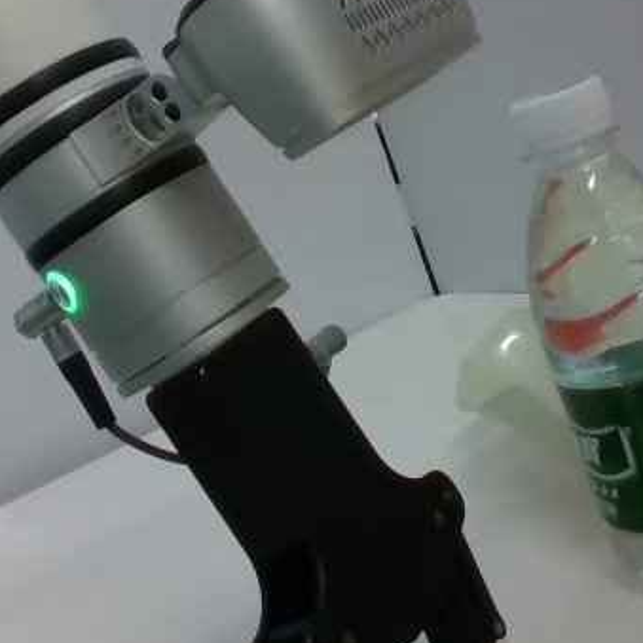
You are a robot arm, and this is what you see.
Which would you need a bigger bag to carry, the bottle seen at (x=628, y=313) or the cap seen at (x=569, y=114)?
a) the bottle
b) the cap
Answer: a) the bottle
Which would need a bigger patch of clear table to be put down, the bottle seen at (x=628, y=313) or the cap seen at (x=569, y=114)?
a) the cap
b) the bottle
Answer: b) the bottle
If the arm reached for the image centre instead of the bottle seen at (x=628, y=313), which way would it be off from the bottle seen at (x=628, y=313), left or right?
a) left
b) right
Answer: a) left
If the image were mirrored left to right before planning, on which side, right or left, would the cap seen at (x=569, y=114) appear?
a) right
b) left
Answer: b) left
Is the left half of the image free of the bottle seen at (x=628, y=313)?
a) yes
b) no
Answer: a) yes
